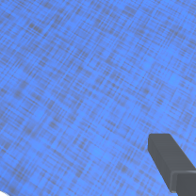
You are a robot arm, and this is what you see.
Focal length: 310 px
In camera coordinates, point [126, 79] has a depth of 27.6 centimeters.
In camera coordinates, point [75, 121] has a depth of 25.9 centimeters.
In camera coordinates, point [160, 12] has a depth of 30.1 centimeters.
